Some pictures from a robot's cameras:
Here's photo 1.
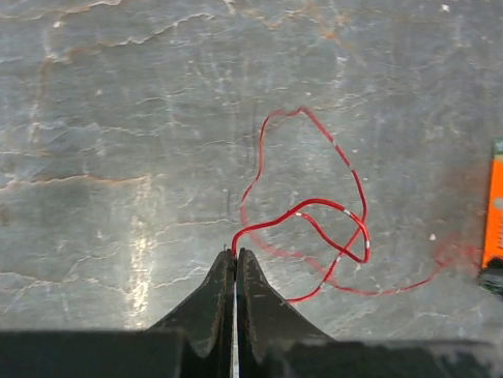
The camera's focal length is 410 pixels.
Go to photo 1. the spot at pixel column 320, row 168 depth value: 0.302 metres
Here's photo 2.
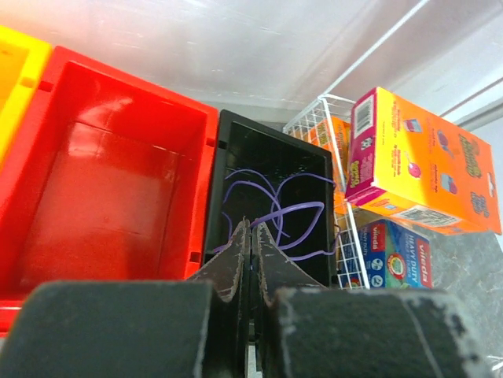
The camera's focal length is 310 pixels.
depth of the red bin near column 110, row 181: 0.266 metres
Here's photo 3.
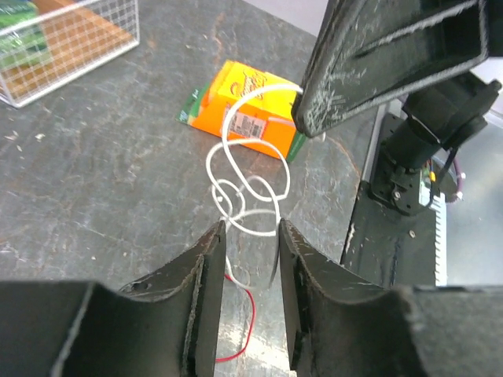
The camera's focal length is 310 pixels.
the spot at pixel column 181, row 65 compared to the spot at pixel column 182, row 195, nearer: The spot at pixel column 182, row 195
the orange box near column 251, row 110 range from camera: 0.348 metres
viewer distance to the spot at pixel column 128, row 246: 0.287 metres
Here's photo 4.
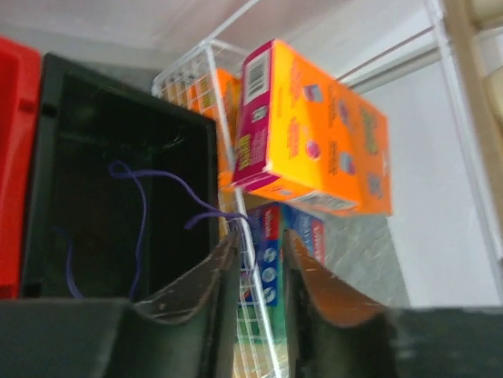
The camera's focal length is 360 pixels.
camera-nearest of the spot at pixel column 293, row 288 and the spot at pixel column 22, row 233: The spot at pixel column 293, row 288
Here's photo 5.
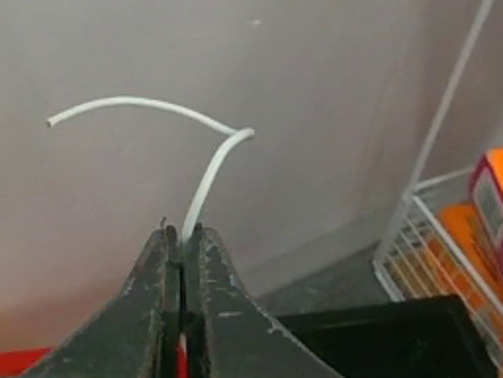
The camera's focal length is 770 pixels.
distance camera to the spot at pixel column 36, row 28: 0.278 metres
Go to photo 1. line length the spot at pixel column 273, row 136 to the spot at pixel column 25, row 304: 0.179 metres
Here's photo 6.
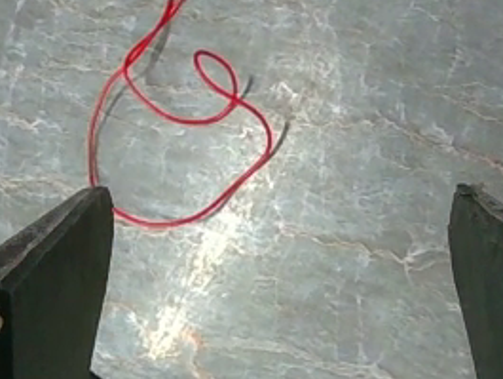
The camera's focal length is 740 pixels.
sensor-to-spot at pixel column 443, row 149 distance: 0.284 metres
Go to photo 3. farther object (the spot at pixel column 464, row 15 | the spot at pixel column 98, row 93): The spot at pixel column 98, row 93
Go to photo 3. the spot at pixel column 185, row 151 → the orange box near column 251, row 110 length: 0.093 metres
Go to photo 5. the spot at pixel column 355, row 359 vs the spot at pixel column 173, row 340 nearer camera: The spot at pixel column 173, row 340
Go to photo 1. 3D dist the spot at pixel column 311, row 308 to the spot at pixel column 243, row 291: 0.232 metres
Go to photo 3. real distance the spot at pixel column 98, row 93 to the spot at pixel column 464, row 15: 0.387 metres
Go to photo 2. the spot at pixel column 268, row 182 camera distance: 0.338 metres
